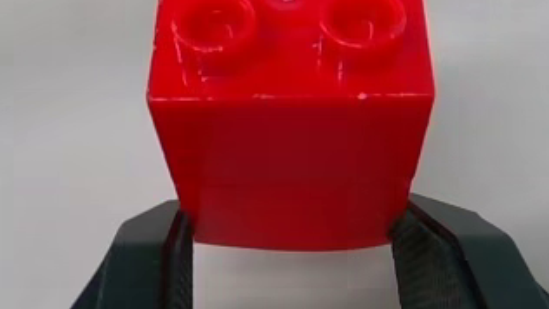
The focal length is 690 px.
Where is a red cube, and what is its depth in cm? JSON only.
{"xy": [292, 80], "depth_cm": 7.7}
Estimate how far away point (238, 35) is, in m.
0.076
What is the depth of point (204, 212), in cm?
9.3
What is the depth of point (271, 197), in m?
0.090
